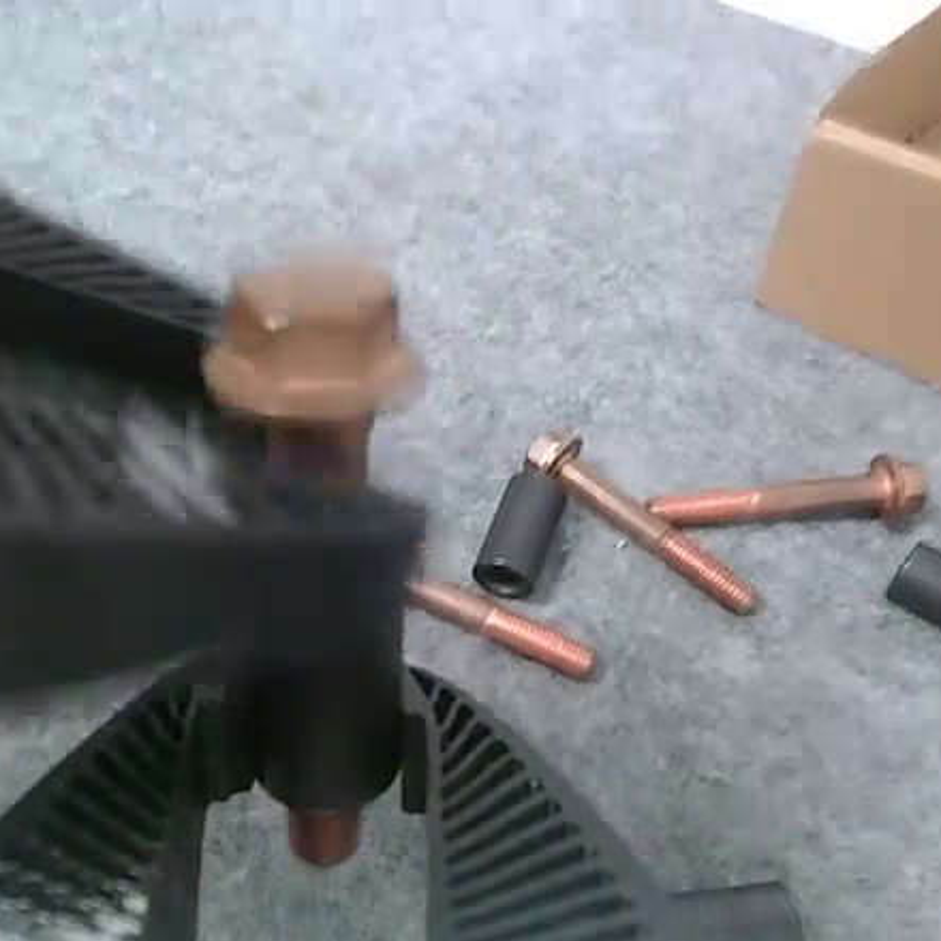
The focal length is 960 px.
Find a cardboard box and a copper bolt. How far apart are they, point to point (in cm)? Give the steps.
Cardboard box: at (905, 247), depth ~ 28.9 cm
Copper bolt: at (554, 454), depth ~ 28.0 cm
Gap in the image plane ~ 12.3 cm
Depth gap = 28.9 - 28.0 = 0.9 cm
Total distance = sqrt(gap in the image plane**2 + depth gap**2) = sqrt(12.3**2 + 0.9**2) = 12.3 cm
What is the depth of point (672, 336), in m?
0.33
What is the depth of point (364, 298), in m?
0.09
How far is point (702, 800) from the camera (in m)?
0.23
